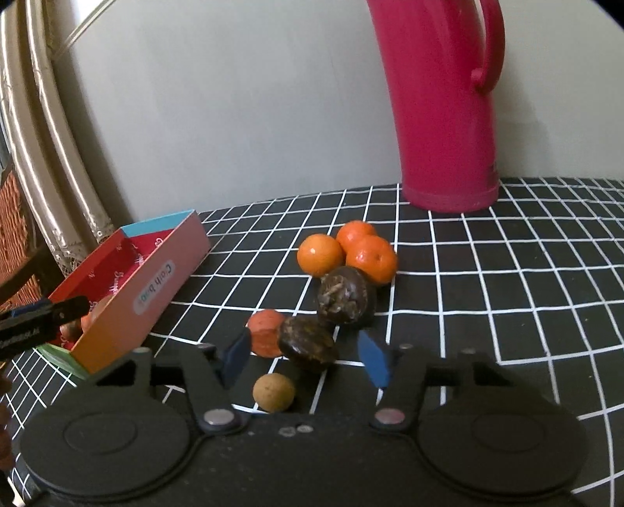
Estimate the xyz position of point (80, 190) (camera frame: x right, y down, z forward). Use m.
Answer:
(-0.539, -0.184, 0.529)

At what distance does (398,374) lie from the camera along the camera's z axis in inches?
2.91

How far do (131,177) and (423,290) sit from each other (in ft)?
2.17

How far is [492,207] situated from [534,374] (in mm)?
223

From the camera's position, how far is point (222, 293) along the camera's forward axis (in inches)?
11.29

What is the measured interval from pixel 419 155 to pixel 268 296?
0.23 m

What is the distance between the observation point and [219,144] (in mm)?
473

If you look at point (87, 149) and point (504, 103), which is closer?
point (504, 103)

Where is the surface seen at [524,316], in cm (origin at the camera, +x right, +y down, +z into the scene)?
(16.2, 3.7, 16.5)

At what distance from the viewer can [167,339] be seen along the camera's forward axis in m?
0.25

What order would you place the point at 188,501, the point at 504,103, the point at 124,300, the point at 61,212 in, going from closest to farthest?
1. the point at 188,501
2. the point at 124,300
3. the point at 504,103
4. the point at 61,212

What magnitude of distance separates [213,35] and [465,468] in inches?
21.63

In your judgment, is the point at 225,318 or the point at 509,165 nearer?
the point at 225,318

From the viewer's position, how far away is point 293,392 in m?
0.16

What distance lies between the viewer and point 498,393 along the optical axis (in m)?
0.06

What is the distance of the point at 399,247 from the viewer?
0.27 meters

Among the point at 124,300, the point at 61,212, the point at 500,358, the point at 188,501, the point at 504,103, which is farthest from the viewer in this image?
the point at 61,212

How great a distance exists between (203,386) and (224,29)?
504 mm

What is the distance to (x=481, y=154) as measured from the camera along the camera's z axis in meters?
0.26

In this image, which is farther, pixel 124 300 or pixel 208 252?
pixel 208 252

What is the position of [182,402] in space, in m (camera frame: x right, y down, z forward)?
(-0.087, 0.098, 0.178)

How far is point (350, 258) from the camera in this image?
0.23 metres

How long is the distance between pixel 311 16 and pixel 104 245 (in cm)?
46.0
